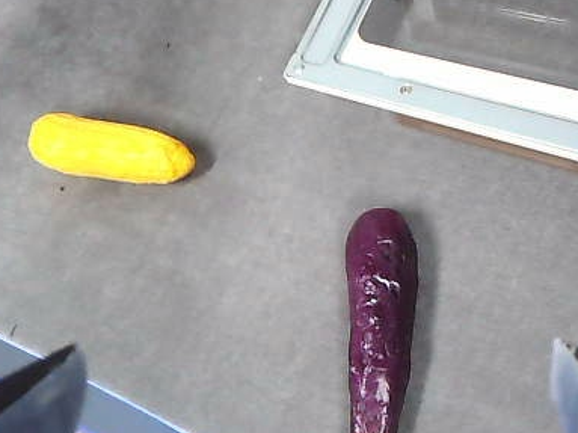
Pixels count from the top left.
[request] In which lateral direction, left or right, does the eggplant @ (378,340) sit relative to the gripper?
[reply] right
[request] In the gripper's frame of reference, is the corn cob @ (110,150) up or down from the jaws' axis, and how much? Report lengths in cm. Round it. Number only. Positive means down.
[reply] 5
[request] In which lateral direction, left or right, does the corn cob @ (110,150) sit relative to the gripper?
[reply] left
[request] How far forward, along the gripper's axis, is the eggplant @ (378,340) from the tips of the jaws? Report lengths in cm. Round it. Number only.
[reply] 22
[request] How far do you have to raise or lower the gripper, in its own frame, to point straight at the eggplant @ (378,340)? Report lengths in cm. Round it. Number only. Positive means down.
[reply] 13
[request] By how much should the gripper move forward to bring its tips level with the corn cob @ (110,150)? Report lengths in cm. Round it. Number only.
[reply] 35
